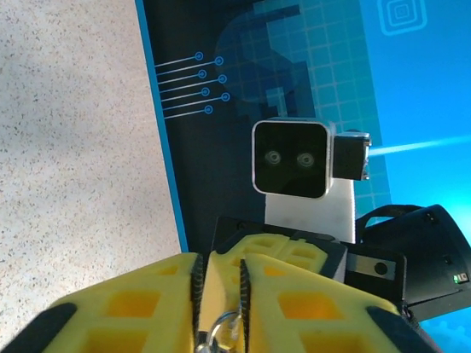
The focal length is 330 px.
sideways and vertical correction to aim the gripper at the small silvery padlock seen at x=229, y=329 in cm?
0.3 to the right, then 2.6 down
